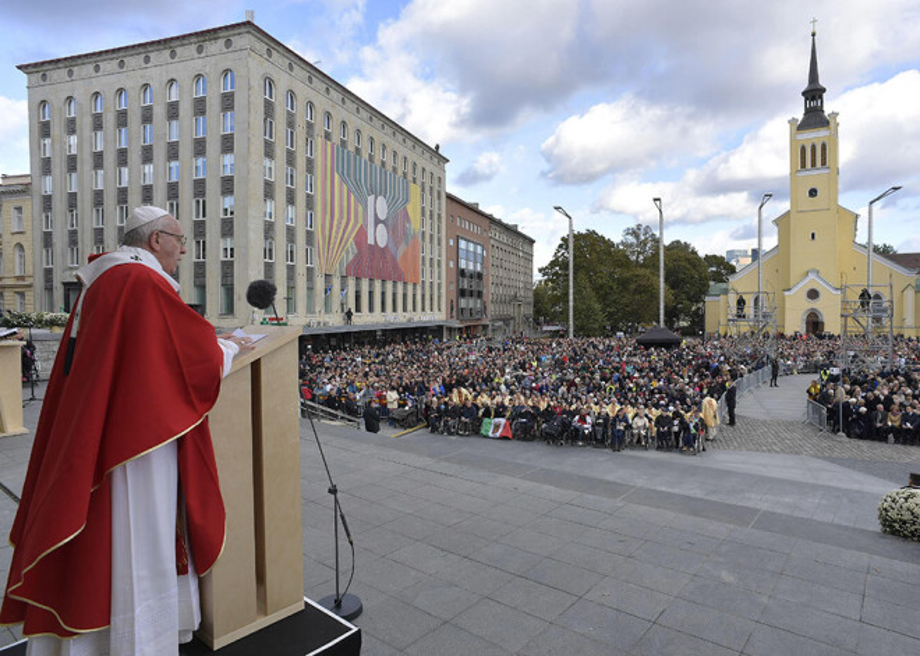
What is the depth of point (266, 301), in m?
3.416
